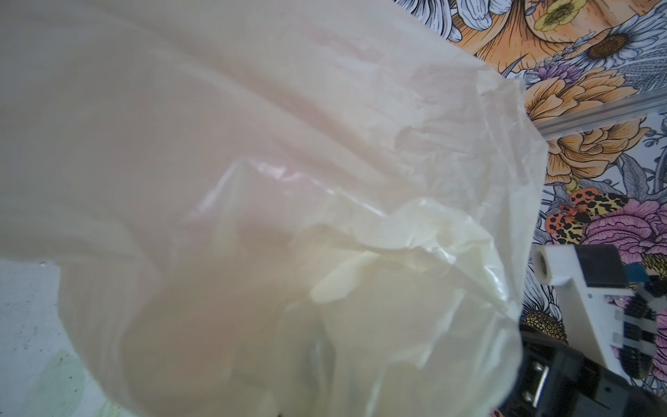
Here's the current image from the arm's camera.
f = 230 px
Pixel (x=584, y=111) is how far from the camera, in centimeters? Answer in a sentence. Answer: The range from the camera to pixel (x=584, y=111) is 61.4 centimeters.
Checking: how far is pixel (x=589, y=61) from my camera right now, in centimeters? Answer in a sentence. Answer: The distance from the camera to pixel (x=589, y=61) is 49.5 centimeters.
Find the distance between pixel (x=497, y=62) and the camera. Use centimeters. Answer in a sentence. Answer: Seen from the camera, pixel (x=497, y=62) lies at a depth of 52.5 centimeters.
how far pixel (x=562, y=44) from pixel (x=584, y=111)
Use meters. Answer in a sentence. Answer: The direct distance between pixel (x=562, y=44) and pixel (x=584, y=111) works out to 0.258 meters.
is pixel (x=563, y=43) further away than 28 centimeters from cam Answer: yes
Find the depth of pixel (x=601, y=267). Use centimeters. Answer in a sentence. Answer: The camera is separated from pixel (x=601, y=267) by 17.4 centimeters.
